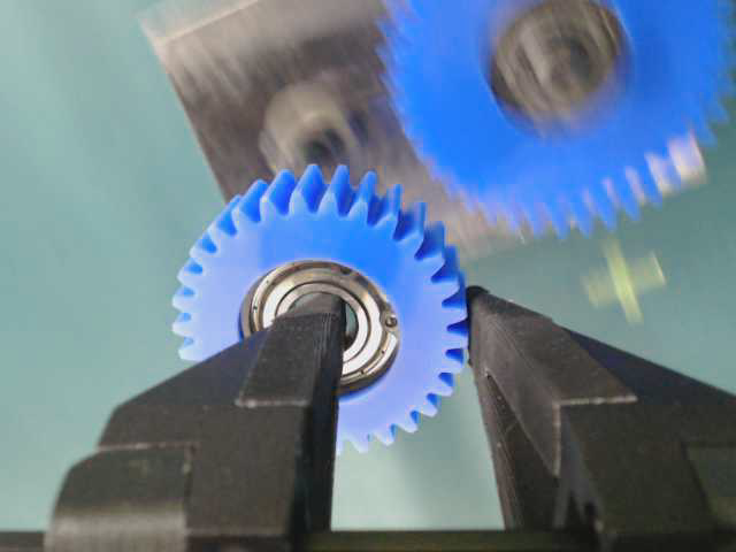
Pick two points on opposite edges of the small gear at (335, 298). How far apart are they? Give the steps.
Physical size ≈ 6.2 cm
Edge pixels: (210, 225), (459, 370)
Size in pixels = √((459 − 210)² + (370 − 225)²) = 288 px
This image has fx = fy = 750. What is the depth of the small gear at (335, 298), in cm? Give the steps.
Distance from the camera = focal length × physical size / size in pixels = 750 × 6.2 / 288 = 16.1 cm
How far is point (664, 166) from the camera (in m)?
0.19
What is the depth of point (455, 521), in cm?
31.0
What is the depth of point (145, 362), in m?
0.31
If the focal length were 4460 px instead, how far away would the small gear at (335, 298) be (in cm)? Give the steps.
Distance from the camera = focal length × physical size / size in pixels = 4460 × 6.2 / 288 = 96.0 cm
